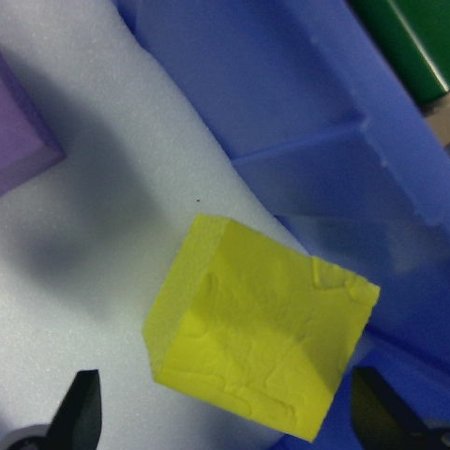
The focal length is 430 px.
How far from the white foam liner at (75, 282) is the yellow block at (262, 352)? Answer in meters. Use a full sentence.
A straight line from the yellow block at (262, 352) to the white foam liner at (75, 282) would be 0.091 meters long.
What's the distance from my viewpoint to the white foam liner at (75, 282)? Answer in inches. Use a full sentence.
Relative to the camera, the white foam liner at (75, 282) sits at a depth of 7.6 inches.
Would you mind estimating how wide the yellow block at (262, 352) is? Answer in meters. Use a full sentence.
To grasp the yellow block at (262, 352), the gripper must open about 0.080 meters.
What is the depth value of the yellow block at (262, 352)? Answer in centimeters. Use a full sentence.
From the viewpoint of this photo, the yellow block at (262, 352) is 14.5 centimeters away.
